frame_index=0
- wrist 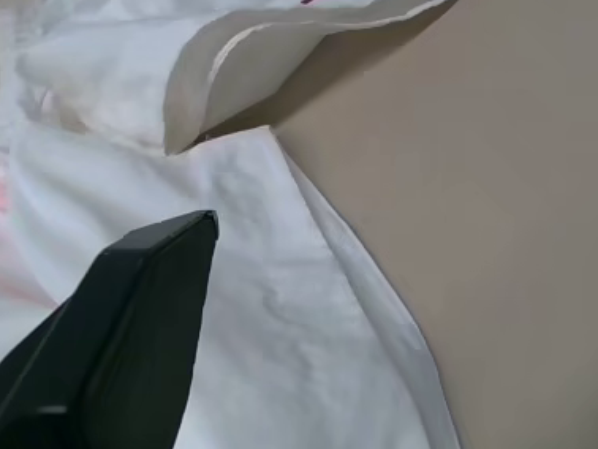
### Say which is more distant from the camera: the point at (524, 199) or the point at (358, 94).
The point at (358, 94).

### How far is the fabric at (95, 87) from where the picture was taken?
27.5 cm.

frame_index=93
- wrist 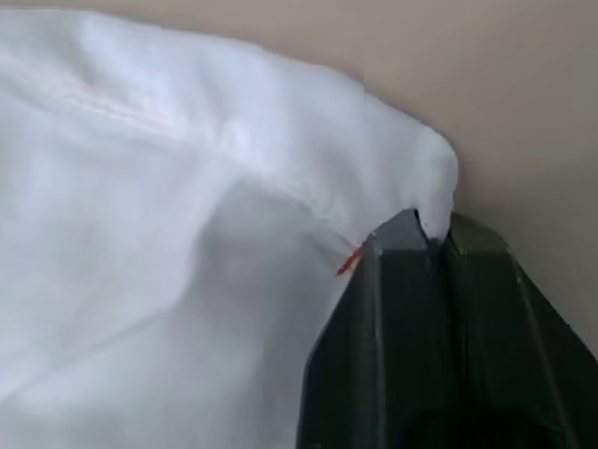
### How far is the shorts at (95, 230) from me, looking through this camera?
10.3 cm.

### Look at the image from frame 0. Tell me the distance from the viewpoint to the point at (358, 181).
24.1 cm.

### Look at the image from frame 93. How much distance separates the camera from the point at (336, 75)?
10.5 cm.

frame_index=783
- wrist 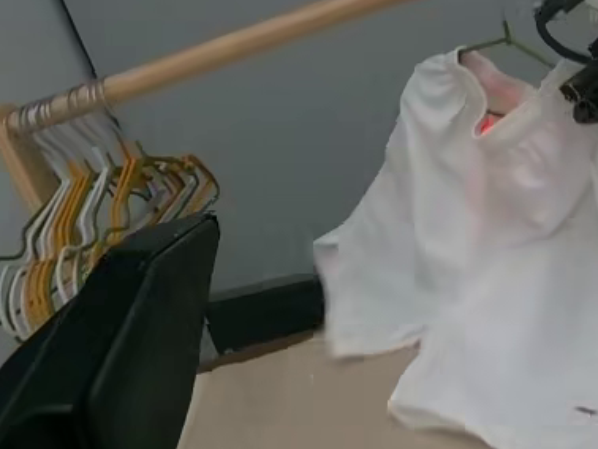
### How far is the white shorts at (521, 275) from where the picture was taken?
50.3 cm.

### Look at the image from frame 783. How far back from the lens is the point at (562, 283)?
47.4 cm.

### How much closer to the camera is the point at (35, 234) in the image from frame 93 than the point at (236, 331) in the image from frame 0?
9.9 cm.

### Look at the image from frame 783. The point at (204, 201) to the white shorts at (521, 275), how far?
40.6 cm.

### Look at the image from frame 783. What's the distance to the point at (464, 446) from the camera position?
42.0 cm.

